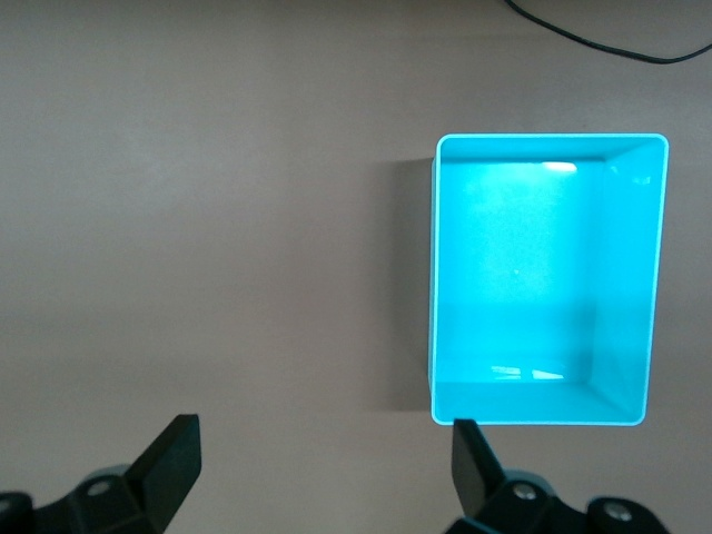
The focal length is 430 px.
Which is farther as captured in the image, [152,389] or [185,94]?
[152,389]

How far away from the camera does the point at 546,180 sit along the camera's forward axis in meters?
0.548

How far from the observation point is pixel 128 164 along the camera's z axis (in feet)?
1.830

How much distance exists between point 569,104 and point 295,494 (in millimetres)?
646

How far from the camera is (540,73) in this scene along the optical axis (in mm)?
530

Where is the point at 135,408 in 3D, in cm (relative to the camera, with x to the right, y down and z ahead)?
(-31.7, 19.9, 60.6)

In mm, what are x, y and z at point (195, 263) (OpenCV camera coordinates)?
(-219, -7, 574)

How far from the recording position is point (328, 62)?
0.534 meters

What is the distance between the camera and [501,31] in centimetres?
52.4

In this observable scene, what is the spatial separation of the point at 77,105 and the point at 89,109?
0.054ft

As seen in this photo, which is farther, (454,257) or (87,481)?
(454,257)

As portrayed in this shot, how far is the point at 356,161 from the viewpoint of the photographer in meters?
0.551

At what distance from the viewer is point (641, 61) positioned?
52.5cm

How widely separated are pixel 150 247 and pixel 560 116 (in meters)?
0.557

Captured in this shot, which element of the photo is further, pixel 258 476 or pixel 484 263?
pixel 258 476

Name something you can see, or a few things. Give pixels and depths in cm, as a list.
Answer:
- turquoise bin [545, 278]: 56.6 cm

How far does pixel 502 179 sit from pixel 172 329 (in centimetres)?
48.2

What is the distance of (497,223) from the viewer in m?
0.557
